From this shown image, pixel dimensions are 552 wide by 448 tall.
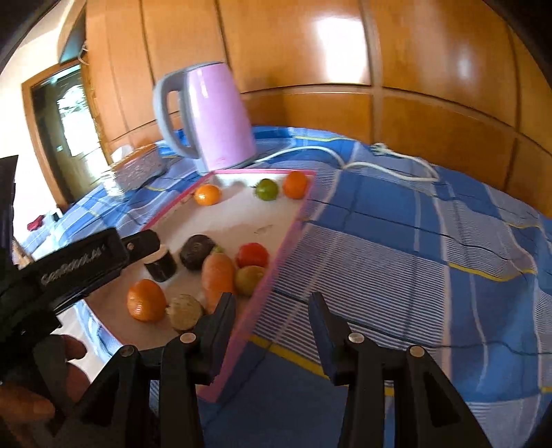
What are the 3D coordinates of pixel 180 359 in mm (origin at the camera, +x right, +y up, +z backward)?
(-32, -42, -61)

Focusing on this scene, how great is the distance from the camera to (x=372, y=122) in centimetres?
39.4

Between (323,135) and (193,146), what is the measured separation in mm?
302

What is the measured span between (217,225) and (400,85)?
46.7cm

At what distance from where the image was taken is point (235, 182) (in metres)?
0.351

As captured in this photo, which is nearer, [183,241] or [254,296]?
[254,296]

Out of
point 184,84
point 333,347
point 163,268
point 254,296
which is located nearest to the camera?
point 333,347

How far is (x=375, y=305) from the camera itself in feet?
0.520

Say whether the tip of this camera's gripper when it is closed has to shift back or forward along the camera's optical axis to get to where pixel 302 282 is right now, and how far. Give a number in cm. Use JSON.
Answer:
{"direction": "forward", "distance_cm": 5.9}

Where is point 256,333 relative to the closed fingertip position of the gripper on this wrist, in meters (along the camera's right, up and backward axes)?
(-0.013, -0.036, -0.024)

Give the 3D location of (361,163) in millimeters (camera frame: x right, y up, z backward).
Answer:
(142, 122, -301)

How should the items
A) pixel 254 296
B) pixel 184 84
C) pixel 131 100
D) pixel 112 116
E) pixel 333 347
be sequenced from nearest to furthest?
pixel 333 347 < pixel 254 296 < pixel 184 84 < pixel 131 100 < pixel 112 116

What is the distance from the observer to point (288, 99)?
1.482 feet

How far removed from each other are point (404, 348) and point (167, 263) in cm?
23.0

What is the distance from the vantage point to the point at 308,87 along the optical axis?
407mm

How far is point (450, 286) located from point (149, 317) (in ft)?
0.937

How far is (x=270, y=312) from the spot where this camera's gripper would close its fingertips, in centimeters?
4.4

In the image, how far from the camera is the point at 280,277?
0.636ft

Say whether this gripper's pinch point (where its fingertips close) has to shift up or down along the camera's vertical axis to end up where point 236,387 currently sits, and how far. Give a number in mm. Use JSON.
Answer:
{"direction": "down", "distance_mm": 67}

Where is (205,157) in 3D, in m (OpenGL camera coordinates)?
(-0.132, 0.165, -0.386)

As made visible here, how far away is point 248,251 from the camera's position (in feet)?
0.624

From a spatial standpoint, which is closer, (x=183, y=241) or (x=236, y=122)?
(x=183, y=241)

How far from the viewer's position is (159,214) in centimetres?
26.5

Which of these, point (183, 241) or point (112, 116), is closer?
point (183, 241)

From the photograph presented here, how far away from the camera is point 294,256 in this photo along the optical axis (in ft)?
0.702

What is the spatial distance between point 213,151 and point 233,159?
0.139ft

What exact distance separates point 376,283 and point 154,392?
21.4cm
